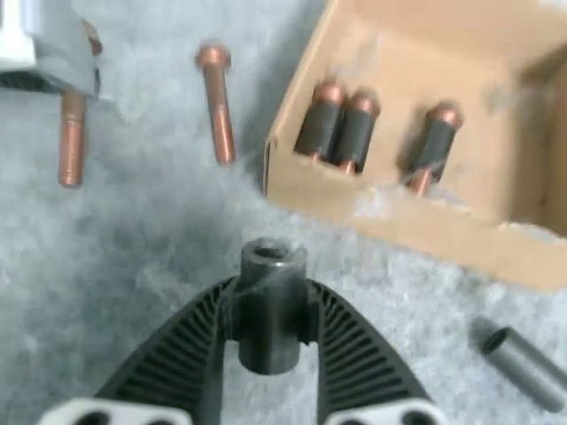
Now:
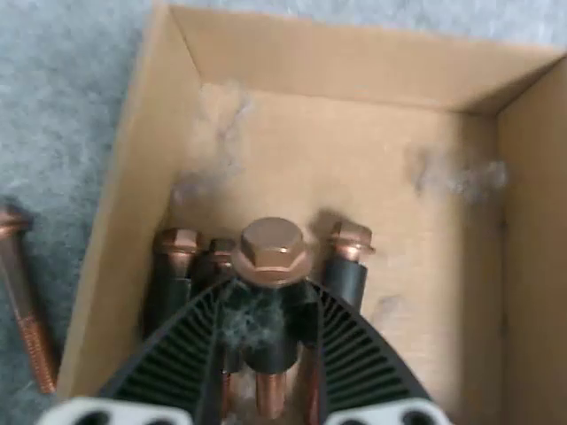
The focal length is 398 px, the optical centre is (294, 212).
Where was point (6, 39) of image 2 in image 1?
out of view
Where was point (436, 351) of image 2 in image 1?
[496, 201]
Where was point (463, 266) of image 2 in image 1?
[519, 159]
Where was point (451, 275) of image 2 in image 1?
[510, 162]
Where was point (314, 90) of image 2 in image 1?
[425, 37]
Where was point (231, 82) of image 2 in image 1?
[370, 21]
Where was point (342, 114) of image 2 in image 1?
[440, 58]
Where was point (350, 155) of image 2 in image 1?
[444, 81]
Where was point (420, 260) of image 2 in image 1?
[488, 149]
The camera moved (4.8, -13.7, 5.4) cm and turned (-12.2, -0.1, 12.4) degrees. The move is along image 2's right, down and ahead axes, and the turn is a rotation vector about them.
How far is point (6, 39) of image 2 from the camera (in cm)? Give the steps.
Same point in image 1: out of view, so can't triangulate
Depth ≈ 20.7 cm
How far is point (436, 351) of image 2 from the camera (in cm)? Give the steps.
Same point in image 1: (496, 201)
Lens distortion: small
With the camera's turn undone = (496, 201) rotated by (12.2, 0.1, -12.4) degrees = (488, 69)
Disparity in y = 69 − 351 = -282 px
Pixels from centre = 69 − 212 = -143 px
Depth = (focal length × move down − pixels from centre × move ahead) / disparity = (398 × (-13.7) − (-143) × 5.4) / (-282) = (-5452.6 − (-772.2)) / (-282) = -4680.4 / (-282) = 16.6 cm
